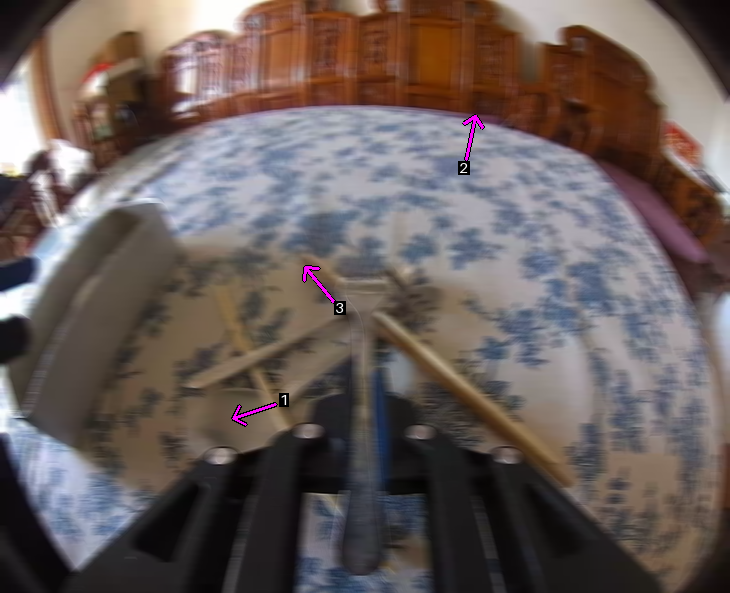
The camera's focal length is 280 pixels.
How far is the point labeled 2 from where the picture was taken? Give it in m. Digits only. 0.836
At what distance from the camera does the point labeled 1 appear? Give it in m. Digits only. 0.124
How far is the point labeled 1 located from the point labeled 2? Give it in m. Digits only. 1.179
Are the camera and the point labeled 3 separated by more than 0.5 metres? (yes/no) no
